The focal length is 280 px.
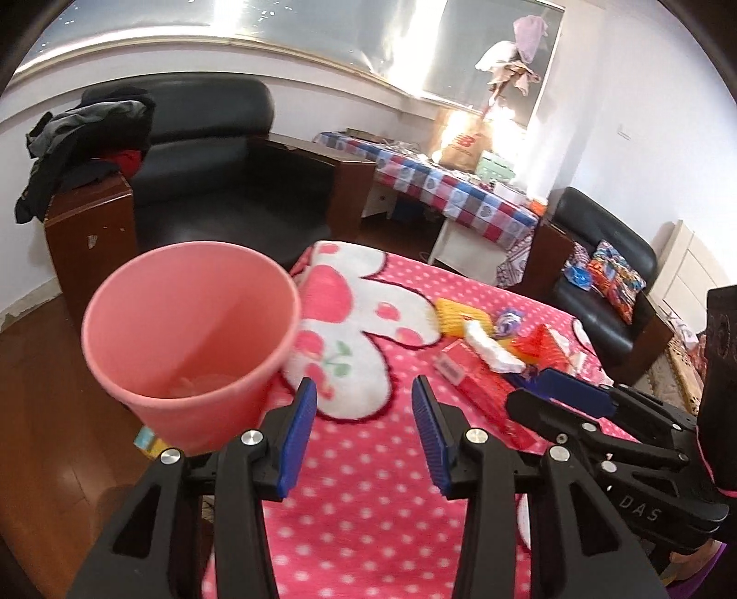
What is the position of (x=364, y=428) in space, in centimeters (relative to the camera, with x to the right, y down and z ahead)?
(-0.2, 9.4, 21.8)

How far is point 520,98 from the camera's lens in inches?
50.10

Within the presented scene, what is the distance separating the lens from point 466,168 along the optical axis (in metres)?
1.445

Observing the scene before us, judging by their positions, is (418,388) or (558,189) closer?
(418,388)

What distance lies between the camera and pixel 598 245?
1203 millimetres

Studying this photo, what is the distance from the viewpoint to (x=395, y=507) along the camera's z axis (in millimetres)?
172

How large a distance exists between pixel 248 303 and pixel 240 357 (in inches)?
3.87

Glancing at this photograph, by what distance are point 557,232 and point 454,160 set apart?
789 mm

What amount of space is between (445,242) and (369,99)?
1.147 m

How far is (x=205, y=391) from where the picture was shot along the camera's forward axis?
1.113ft

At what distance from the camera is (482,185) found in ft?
4.144

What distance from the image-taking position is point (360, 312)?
0.325 metres

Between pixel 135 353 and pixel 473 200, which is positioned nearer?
pixel 135 353

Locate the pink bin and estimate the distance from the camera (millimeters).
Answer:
(188, 341), 345 millimeters

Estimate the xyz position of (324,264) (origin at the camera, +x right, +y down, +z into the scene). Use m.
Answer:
(-0.054, -0.063, 0.361)

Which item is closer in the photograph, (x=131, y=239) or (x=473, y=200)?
(x=131, y=239)

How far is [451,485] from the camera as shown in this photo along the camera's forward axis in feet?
0.206

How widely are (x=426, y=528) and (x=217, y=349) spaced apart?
35.9 cm
